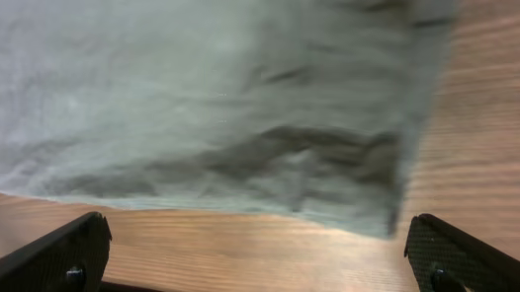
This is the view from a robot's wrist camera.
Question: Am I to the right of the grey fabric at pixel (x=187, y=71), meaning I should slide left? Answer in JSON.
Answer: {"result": true}

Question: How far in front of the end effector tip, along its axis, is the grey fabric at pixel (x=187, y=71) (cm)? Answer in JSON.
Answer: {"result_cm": 12.6}

